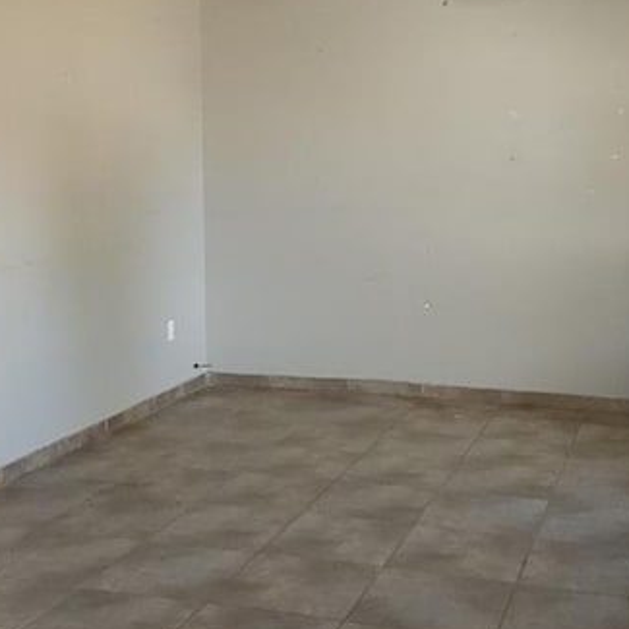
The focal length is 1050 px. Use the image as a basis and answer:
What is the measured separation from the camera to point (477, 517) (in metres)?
4.12

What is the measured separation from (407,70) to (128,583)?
342 centimetres

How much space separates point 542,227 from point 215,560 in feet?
9.51

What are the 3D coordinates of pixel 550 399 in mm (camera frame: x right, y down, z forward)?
(1318, 476, 5846)

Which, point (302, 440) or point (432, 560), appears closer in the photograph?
point (432, 560)

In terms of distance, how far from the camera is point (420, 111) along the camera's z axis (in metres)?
5.82

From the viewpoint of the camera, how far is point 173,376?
19.8 feet

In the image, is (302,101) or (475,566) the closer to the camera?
(475,566)

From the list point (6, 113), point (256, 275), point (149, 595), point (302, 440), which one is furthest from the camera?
point (256, 275)

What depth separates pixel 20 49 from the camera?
4444 millimetres

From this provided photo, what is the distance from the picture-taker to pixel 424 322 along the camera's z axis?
601 centimetres

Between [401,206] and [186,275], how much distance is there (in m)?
1.31

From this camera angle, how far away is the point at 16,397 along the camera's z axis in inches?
181

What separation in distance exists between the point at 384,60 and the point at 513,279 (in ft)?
4.64

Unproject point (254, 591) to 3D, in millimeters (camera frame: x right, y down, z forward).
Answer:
(-197, 908, 3437)

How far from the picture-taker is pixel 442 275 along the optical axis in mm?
5937

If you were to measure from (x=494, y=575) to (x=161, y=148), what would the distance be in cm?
318

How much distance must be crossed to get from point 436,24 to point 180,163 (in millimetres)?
1621

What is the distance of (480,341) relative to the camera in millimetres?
5929

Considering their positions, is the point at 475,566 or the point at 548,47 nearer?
the point at 475,566

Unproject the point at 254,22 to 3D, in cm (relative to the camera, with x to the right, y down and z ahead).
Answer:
(-35, -168, 604)

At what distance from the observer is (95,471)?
15.5 ft

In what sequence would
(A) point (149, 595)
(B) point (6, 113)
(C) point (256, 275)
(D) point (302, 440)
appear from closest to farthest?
1. (A) point (149, 595)
2. (B) point (6, 113)
3. (D) point (302, 440)
4. (C) point (256, 275)
